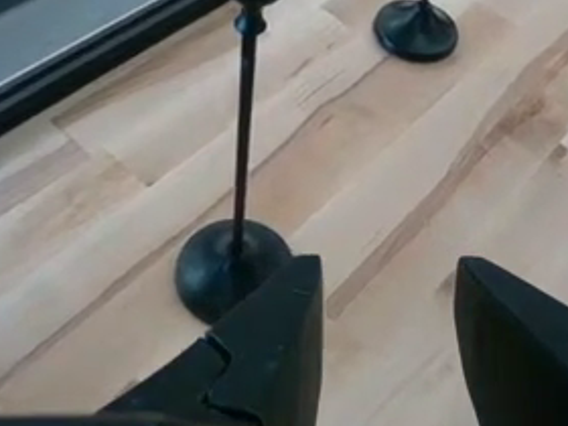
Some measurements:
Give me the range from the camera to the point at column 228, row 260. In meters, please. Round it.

0.37 meters

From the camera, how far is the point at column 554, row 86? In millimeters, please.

500 millimeters

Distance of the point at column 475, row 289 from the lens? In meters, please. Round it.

0.09 meters

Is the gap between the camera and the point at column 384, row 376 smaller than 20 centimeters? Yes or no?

No

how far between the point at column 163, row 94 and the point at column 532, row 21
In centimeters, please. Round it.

32 centimeters

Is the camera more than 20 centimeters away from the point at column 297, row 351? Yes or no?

No

